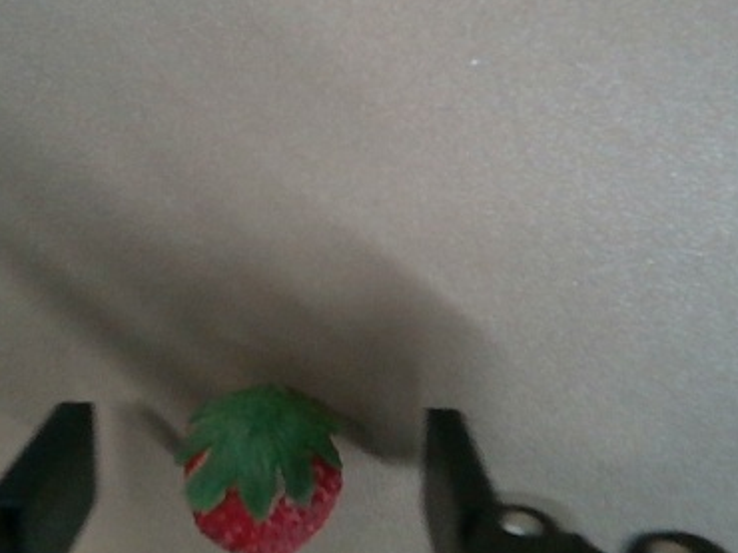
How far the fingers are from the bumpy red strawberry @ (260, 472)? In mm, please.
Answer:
21 mm.
